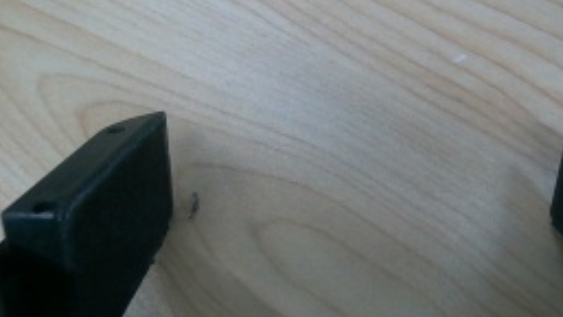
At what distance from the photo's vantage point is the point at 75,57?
0.406ft

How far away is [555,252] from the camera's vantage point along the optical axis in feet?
0.325

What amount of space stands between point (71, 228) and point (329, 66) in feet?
0.239

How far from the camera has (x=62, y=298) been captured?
0.221 ft

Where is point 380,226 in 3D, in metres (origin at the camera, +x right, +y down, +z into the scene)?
(0.022, 0.015, 0.104)

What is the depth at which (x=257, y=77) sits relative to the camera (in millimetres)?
118

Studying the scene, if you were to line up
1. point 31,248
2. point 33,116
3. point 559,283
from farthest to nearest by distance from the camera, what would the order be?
point 33,116 → point 559,283 → point 31,248

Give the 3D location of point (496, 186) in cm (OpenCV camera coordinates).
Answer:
(4.8, 0.6, 10.4)

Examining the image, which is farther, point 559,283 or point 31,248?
point 559,283

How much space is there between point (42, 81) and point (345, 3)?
8.0cm

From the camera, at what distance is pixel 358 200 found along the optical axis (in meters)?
0.106

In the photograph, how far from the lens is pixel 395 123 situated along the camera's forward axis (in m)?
0.111

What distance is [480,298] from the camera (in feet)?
0.318

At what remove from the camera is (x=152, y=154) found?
86mm

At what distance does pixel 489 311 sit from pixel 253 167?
58 millimetres

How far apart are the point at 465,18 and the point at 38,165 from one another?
11.0 centimetres

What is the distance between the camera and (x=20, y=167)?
113mm

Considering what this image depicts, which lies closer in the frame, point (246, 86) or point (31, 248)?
point (31, 248)

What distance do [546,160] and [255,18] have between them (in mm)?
80

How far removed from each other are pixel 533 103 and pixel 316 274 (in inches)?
2.57

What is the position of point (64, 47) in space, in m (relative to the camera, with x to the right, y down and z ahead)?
(-0.056, -0.029, 0.125)

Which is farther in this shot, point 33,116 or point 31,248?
point 33,116

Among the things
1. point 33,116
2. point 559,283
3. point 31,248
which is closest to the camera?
point 31,248
